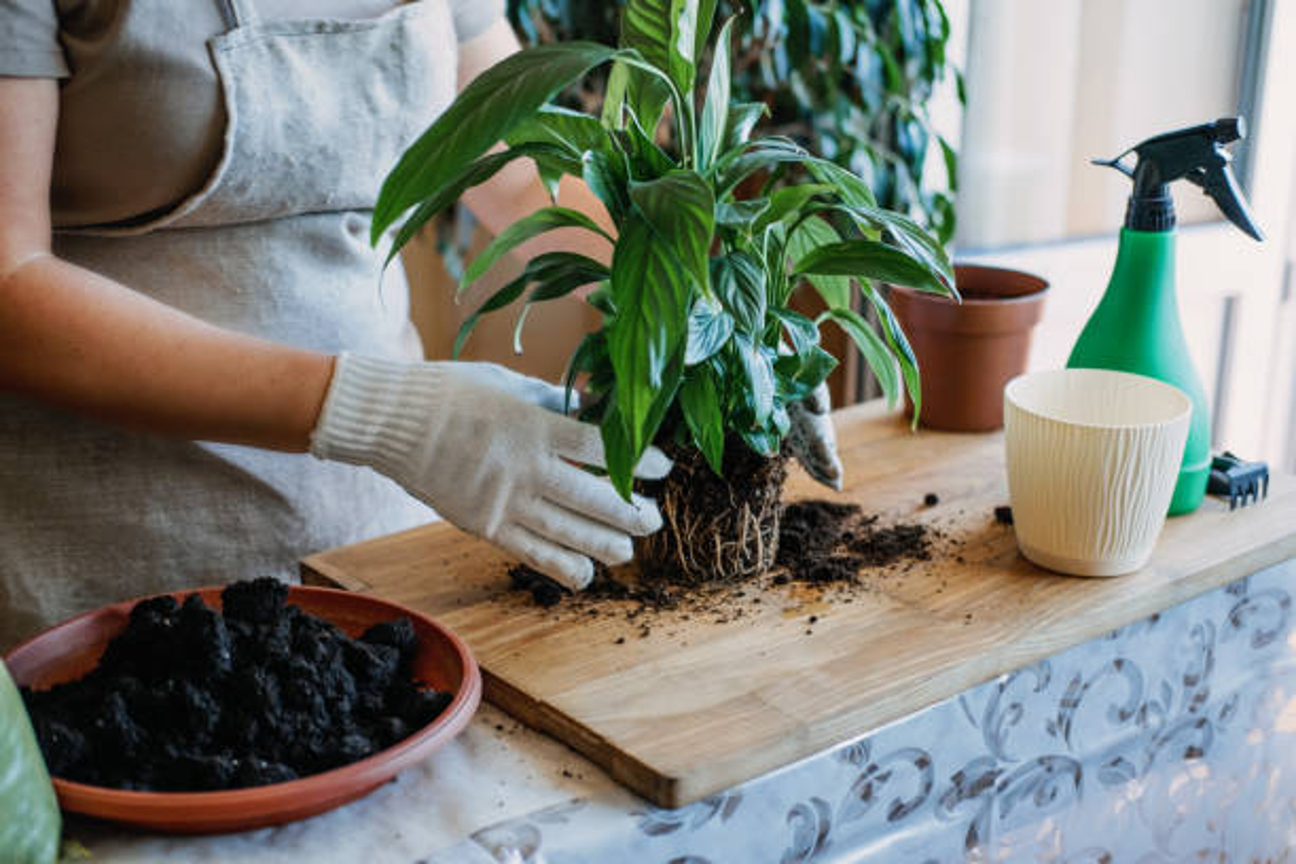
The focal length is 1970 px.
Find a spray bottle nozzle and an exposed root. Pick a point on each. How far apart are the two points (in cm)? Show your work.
Spray bottle nozzle: at (1189, 166), depth ≈ 123.4 cm
Exposed root: at (716, 519), depth ≈ 120.7 cm
Difference in the image plane ≈ 36.9 cm
Depth difference = 123.4 - 120.7 = 2.7 cm
Total distance = sqrt(difference in the image plane^2 + depth difference^2) = sqrt(36.9^2 + 2.7^2) = 37.0 cm
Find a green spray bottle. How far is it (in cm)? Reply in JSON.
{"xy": [1153, 278], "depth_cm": 127.3}
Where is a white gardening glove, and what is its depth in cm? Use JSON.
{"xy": [490, 456], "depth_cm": 117.4}
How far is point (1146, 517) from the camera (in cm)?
119.7
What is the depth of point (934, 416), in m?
1.479
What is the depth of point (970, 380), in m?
1.458
